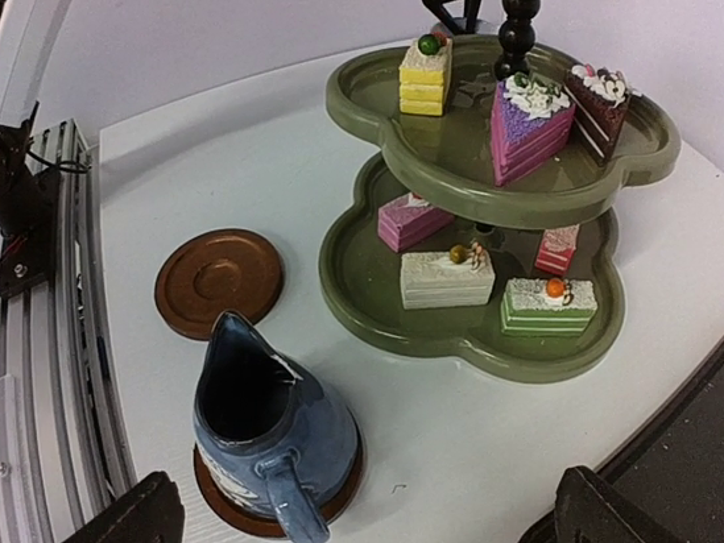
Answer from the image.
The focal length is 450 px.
Not the pixel distance, the real one: how far is point (591, 200) from point (78, 464)? Round it. Write numbers in words. Thirty-six centimetres.
Tell me the distance between point (127, 78) and the blue jug near (269, 436). Round it. Write numbers in words. Fifty-six centimetres.
Point (615, 368) is how far from the camera? Round it. Write numbers in words. Thirty centimetres.
